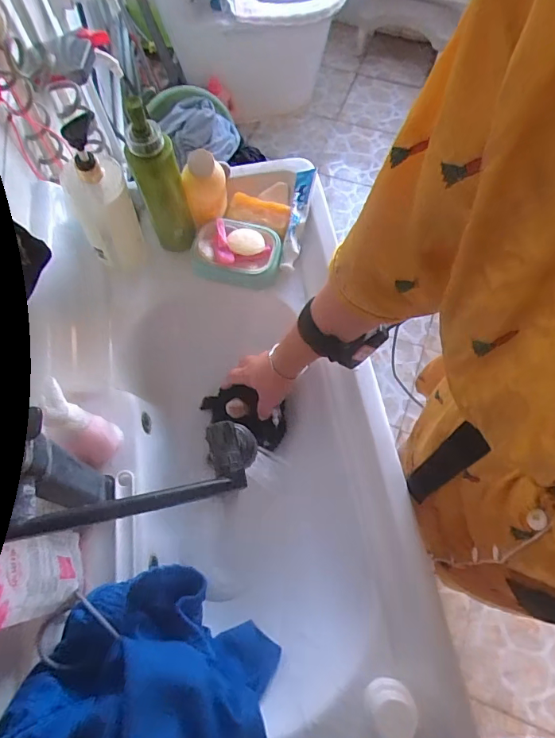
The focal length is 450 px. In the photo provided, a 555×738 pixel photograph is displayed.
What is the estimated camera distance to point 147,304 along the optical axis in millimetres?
742

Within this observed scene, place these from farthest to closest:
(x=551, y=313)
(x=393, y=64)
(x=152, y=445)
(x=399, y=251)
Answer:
(x=393, y=64)
(x=152, y=445)
(x=399, y=251)
(x=551, y=313)

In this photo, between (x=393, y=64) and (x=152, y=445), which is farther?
(x=393, y=64)

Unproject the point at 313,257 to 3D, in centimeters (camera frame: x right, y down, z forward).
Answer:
(5.9, -18.2, 73.3)

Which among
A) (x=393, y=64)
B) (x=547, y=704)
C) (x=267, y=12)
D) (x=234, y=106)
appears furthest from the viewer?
(x=393, y=64)

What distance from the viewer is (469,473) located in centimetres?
42.1

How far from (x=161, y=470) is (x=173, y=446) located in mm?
44

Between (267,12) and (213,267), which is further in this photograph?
(267,12)

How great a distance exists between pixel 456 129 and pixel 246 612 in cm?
64.3

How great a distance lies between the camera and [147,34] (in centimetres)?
181.6

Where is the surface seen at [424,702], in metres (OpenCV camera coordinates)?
(0.159, 0.363, 0.488)

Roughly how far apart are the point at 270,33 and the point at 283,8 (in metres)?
0.098

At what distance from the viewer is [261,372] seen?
602 millimetres

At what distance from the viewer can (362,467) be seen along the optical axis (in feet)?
2.298

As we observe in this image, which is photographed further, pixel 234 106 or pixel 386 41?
pixel 386 41

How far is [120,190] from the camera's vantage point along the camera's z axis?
0.617 meters

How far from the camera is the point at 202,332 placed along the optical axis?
772 mm

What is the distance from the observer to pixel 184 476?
0.688 metres

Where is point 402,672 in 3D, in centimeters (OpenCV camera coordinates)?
(14.2, 34.5, 51.0)

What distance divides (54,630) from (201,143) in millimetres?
1284

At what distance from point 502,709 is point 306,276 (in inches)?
48.53

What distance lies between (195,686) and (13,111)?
2.615 ft

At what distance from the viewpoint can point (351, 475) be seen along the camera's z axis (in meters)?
0.704
